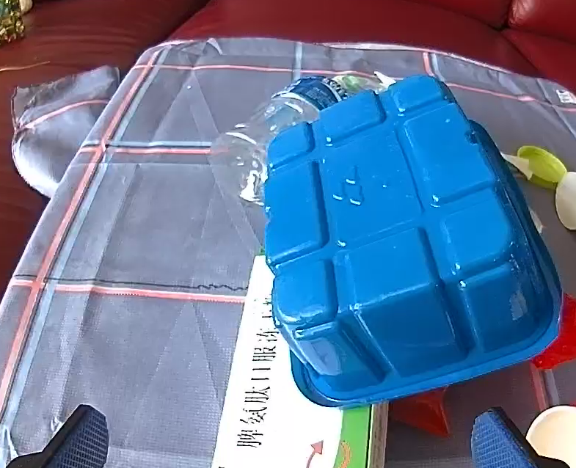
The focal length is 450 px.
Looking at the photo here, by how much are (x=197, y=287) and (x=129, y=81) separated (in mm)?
306

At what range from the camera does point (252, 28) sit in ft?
2.29

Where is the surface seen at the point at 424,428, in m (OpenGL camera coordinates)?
(0.074, -0.102, -0.218)

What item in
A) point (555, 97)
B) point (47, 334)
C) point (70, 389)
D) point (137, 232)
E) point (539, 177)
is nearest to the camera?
point (70, 389)

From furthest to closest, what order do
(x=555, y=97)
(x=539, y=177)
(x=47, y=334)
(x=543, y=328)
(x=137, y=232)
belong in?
(x=555, y=97) → (x=539, y=177) → (x=137, y=232) → (x=47, y=334) → (x=543, y=328)

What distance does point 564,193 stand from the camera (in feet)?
1.14

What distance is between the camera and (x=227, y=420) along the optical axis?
201 millimetres

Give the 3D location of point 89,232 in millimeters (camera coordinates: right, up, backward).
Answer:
(-150, 4, -321)

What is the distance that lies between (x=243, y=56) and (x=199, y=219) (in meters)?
0.28

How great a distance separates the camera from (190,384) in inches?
9.58

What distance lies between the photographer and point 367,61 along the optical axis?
52.5cm

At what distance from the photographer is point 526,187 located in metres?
0.38

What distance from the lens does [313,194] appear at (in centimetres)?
18.8

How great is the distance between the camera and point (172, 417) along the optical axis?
0.23m

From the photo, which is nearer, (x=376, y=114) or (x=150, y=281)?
(x=376, y=114)

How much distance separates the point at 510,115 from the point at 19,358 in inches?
21.05

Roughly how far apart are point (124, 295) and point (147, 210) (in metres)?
0.08

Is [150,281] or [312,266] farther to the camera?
[150,281]

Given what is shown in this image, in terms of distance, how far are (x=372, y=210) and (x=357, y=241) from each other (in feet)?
0.05

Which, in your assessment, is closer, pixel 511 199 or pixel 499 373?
pixel 511 199

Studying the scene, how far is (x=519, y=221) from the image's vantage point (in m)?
0.14

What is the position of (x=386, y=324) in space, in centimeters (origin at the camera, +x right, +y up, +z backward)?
(3.5, -3.1, -15.4)

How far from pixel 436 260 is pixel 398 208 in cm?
2.7
